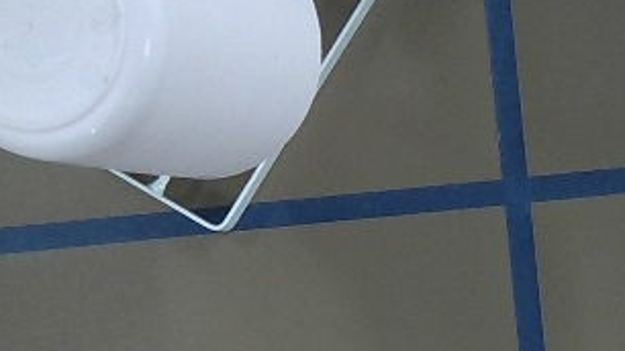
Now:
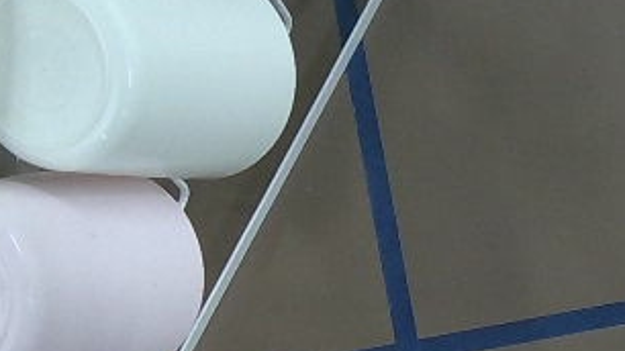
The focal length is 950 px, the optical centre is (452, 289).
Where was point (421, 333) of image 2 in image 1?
[532, 170]
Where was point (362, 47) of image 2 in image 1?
out of view
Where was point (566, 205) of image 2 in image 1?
out of view
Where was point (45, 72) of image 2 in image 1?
out of view
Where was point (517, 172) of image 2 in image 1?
out of view
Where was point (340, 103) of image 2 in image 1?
out of view
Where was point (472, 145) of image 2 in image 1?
out of view
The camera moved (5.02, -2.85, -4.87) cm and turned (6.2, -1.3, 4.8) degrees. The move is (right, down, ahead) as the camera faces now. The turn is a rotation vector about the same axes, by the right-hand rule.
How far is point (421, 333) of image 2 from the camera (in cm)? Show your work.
Same point in image 1: (532, 170)
Lens distortion: small
Without the rotation = (532, 170) rotated by (-6.2, 1.3, -4.8) degrees = (547, 266)
Parallax in x = 547 - 421 = 126 px
Pixels from centre = 547 - 452 = 95 px
Depth = (focal length × move right - pixels from centre × move ahead) / parallax = (950 × 5.02 - 95 × (-4.87)) / 126 = (4769 - (-462.65)) / 126 = 5231.65 / 126 = 41.5 cm
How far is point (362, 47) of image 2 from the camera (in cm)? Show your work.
Same point in image 1: out of view, so can't triangulate
Depth ≈ 42.5 cm
